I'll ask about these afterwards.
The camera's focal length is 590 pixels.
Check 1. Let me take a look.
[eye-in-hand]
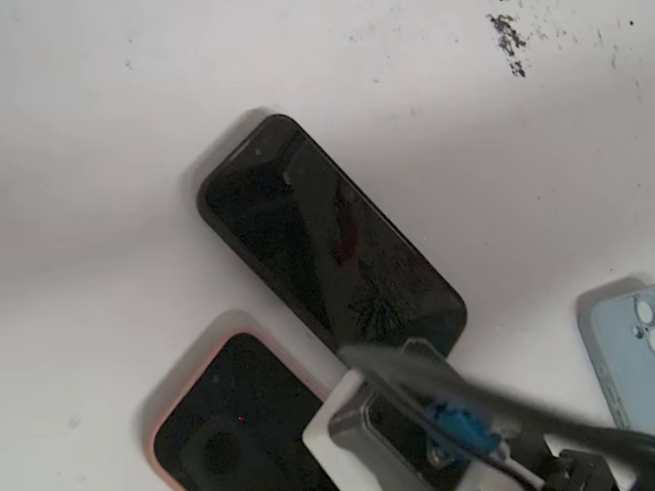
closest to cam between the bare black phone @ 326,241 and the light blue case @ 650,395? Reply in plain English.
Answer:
That's the bare black phone.
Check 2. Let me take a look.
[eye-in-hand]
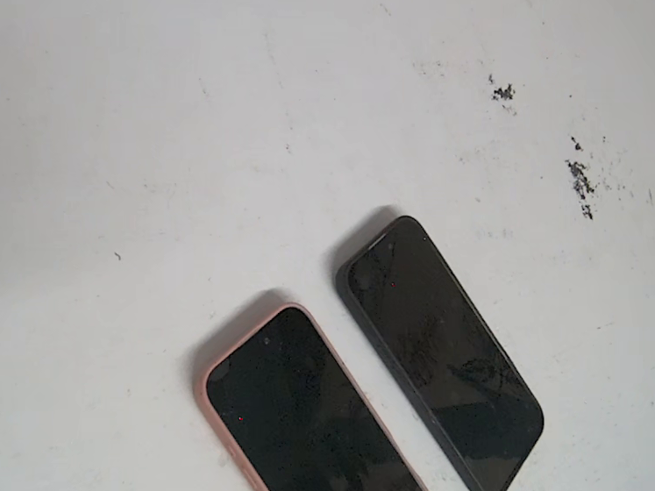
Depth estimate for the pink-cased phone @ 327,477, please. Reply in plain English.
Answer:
About 28.4 cm from the camera.
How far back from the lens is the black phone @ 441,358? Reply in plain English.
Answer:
I'd estimate 33.8 cm.
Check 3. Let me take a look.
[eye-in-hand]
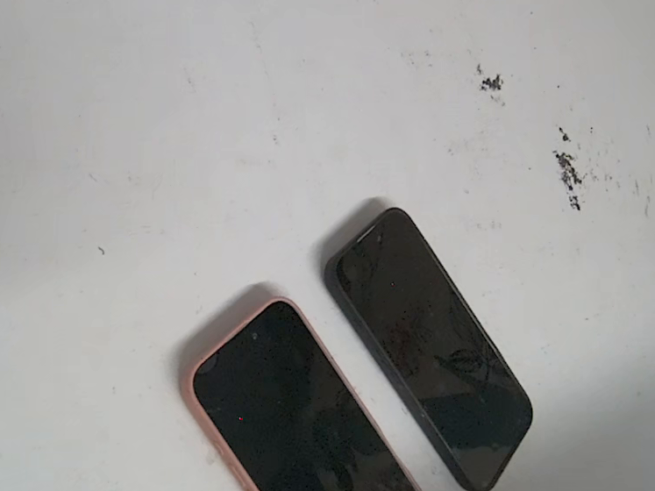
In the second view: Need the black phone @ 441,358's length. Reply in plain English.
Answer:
Approximately 14.9 cm.
